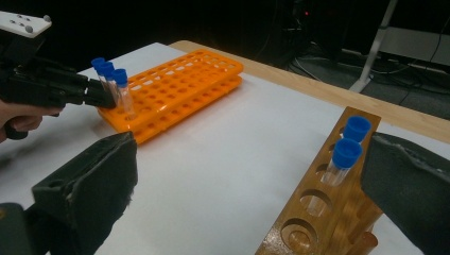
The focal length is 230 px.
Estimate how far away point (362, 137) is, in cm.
17.0
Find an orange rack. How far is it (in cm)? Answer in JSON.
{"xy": [174, 88], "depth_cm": 37.0}
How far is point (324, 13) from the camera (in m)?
1.735
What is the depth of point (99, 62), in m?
0.291
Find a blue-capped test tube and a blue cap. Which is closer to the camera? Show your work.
Blue-capped test tube: at (119, 72), depth: about 27.9 cm
Blue cap: at (347, 151), depth: about 15.3 cm
Depths: 15.3 < 27.9
Closer: blue cap
